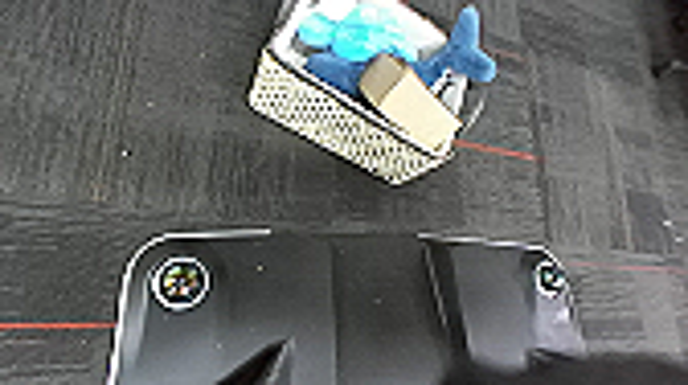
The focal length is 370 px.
farther from camera (the point at 628,34 vs the point at 391,79): point at 628,34
distance from camera to the point at 141,112 (cm): 66.8
the point at 75,178 camera distance (cm): 60.4
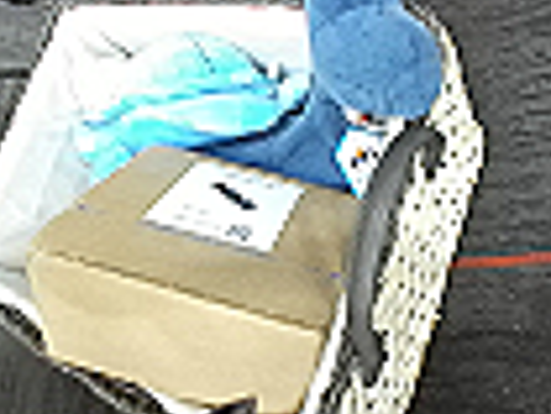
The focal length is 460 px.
farther from camera (the point at 459,138 vs the point at 233,311): point at 459,138
distance from camera to the point at 474,285 (cm): 36.3
the point at 186,233 camera distance (cm): 27.3
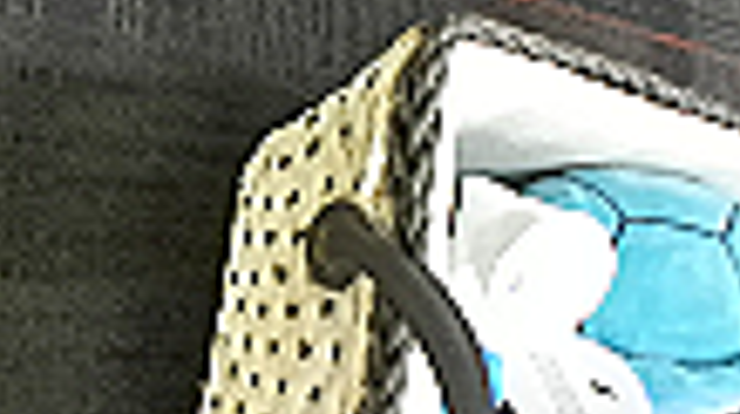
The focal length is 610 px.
distance from camera to the point at 30,10 (cm): 34.0
the point at 57,30 camera distance (cm): 34.6
